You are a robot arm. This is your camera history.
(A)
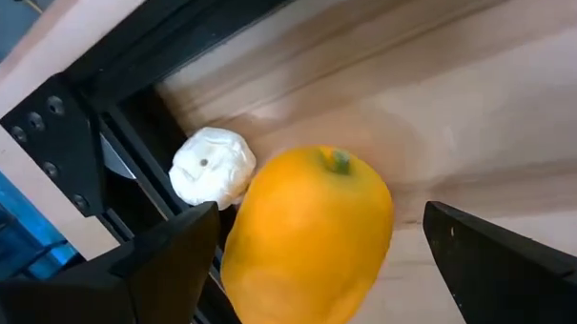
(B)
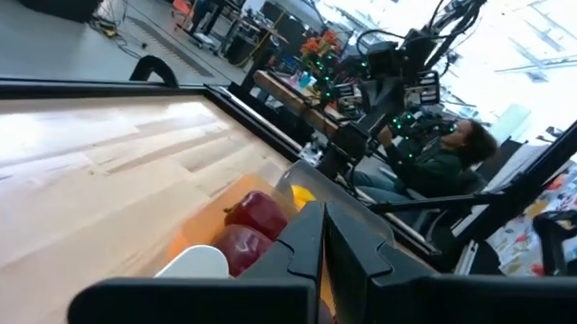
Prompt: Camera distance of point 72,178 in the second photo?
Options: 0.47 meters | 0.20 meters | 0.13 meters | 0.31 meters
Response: 0.31 meters

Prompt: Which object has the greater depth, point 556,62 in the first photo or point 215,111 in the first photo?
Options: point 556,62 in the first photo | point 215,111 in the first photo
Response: point 215,111 in the first photo

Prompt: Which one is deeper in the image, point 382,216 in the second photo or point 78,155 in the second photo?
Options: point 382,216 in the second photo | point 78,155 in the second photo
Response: point 382,216 in the second photo

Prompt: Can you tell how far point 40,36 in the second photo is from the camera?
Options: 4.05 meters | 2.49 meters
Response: 2.49 meters

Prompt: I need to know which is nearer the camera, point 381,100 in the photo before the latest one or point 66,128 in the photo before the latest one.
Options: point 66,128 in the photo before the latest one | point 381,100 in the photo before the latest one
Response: point 381,100 in the photo before the latest one

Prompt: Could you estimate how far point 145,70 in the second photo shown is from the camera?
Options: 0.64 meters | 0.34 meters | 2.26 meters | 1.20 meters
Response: 0.64 meters

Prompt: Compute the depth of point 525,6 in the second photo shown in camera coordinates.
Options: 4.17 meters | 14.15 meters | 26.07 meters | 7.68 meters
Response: 4.17 meters

